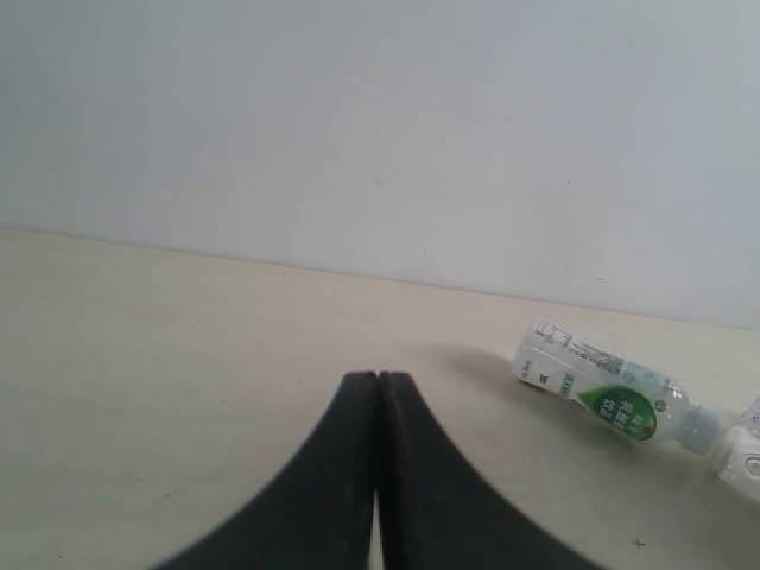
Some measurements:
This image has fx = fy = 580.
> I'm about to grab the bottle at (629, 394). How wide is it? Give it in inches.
2.3 inches
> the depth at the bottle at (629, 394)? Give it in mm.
513 millimetres
